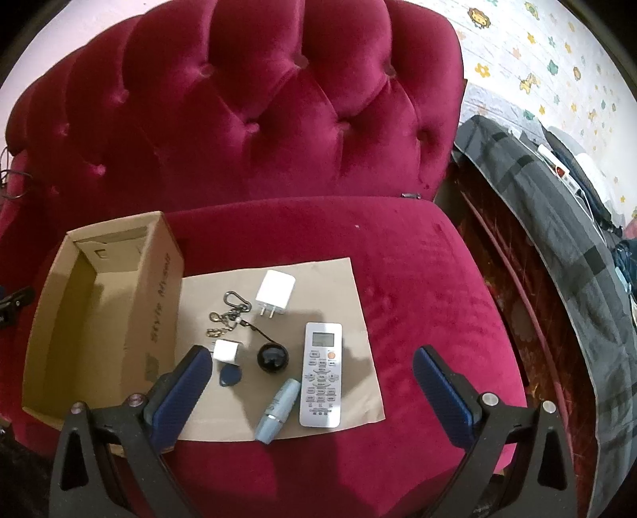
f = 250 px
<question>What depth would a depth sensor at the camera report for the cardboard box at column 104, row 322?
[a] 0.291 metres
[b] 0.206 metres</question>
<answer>a</answer>
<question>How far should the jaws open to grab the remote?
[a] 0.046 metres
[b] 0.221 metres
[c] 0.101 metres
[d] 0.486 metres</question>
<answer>a</answer>
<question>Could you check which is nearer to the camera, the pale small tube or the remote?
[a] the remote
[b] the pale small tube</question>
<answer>b</answer>
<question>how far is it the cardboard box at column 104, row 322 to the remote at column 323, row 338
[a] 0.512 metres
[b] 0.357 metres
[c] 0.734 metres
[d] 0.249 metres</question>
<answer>b</answer>
